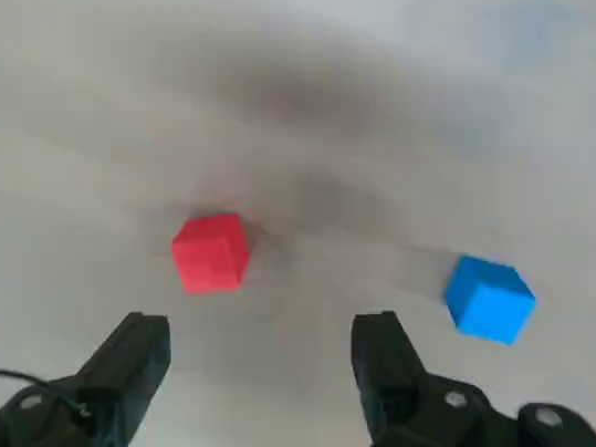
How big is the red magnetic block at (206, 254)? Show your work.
True size: about 4.8 cm
Edge pixels: (173, 259), (248, 248)
Size in pixels = sqrt((248 - 173)^2 + (259 - 248)^2) = 76 px
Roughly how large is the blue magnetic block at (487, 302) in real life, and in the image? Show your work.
True size: about 4.8 cm
Edge pixels: (478, 336), (500, 263)
Size in pixels = sqrt((500 - 478)^2 + (336 - 263)^2) = 76 px
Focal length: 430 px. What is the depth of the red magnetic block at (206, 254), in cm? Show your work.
Depth = focal length * true size / size in pixels = 430 * 4.8 / 76 = 27.2 cm
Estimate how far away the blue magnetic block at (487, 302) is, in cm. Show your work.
Depth = focal length * true size / size in pixels = 430 * 4.8 / 76 = 27.2 cm
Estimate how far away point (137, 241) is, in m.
0.289
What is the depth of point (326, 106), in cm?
24.4
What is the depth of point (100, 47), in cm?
24.2
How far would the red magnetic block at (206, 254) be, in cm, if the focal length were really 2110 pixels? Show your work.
Depth = focal length * true size / size in pixels = 2110 * 4.8 / 76 = 133.3 cm
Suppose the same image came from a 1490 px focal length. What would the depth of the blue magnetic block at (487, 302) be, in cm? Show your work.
Depth = focal length * true size / size in pixels = 1490 * 4.8 / 76 = 94.1 cm
